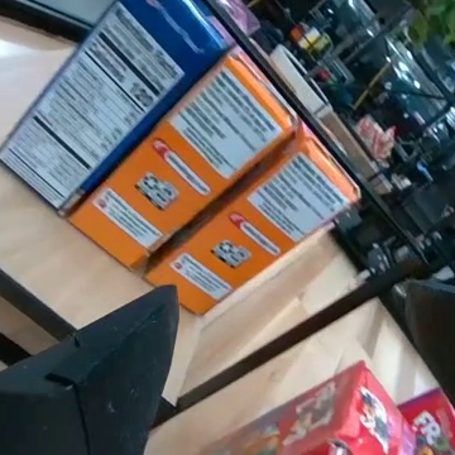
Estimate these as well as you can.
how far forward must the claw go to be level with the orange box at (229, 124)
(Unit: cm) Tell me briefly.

It's 8.0 cm.

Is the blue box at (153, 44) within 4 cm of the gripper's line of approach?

No.

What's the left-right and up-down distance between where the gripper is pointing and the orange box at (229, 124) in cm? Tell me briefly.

You'd go 2.1 cm left and 3.8 cm up.

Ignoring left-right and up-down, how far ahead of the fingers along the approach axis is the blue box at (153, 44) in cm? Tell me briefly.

It's 7.6 cm.

